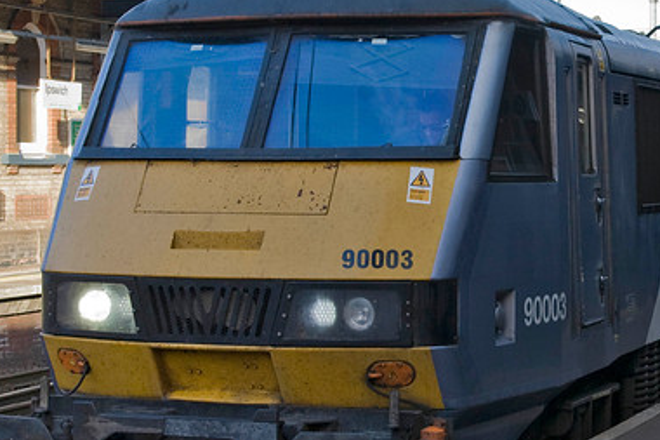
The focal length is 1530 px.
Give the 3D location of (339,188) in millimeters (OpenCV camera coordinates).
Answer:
(45, -144, 7061)

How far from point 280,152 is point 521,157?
4.03 ft

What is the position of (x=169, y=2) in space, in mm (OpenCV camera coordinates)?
(-830, -1127, 8045)

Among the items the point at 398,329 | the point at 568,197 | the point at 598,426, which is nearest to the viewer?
the point at 398,329

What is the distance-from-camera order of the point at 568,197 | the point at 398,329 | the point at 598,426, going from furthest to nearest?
1. the point at 598,426
2. the point at 568,197
3. the point at 398,329

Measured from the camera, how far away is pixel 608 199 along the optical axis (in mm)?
8822

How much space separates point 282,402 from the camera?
7.04 meters

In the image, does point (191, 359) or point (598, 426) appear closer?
point (191, 359)

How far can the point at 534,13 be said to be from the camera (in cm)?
777

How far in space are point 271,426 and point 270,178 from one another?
1.19 metres

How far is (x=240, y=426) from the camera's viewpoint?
692cm

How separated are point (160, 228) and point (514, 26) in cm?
199

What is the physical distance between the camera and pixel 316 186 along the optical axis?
7120mm

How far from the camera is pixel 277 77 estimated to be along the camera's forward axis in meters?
7.57

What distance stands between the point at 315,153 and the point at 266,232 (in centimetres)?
48

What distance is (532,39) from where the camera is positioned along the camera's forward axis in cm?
773

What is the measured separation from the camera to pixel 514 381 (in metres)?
7.49

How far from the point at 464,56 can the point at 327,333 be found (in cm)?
157

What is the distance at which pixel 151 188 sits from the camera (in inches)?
294

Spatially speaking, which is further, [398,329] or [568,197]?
[568,197]

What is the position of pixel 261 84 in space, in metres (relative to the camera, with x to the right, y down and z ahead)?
(-0.33, -0.67, 7.58)

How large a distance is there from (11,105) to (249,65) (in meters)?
20.3

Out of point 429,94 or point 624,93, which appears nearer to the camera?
point 429,94
